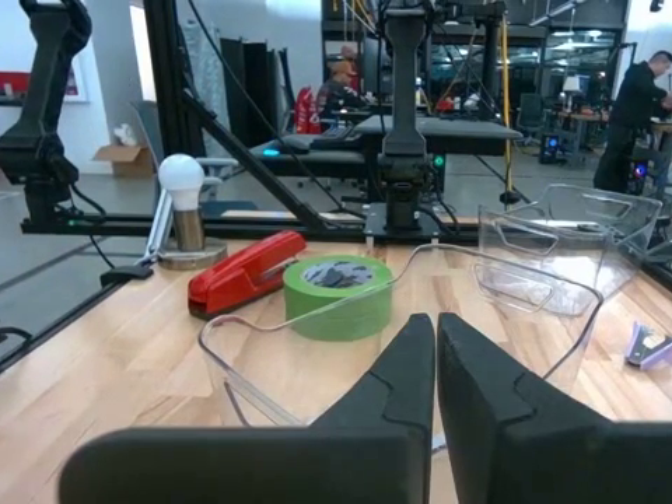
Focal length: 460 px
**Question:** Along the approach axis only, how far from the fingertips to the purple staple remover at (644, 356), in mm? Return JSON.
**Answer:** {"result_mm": 279}

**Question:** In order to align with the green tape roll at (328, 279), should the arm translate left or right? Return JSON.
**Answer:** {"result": "left"}

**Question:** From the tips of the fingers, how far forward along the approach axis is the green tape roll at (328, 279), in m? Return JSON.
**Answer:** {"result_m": 0.37}

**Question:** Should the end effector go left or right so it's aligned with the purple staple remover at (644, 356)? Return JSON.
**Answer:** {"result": "right"}

